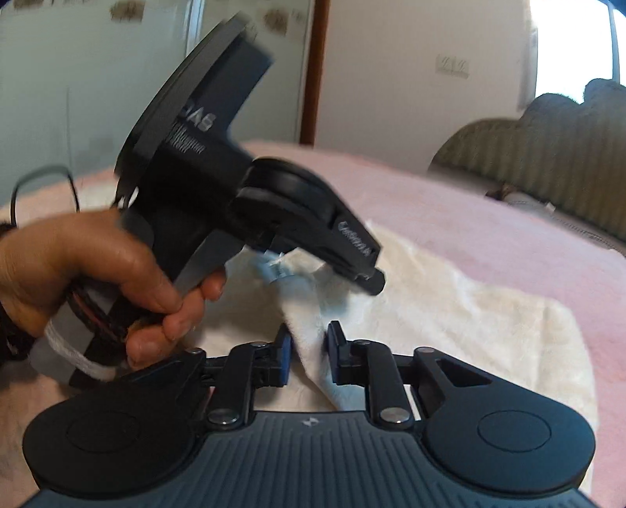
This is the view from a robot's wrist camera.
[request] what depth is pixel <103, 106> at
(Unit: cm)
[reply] 63
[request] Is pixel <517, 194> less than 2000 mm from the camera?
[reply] yes
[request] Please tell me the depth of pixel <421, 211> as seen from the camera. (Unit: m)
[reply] 0.46
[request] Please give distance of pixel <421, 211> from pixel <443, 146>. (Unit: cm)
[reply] 98
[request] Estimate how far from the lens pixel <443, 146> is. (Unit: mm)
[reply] 1206
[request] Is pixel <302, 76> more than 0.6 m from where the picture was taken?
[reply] yes
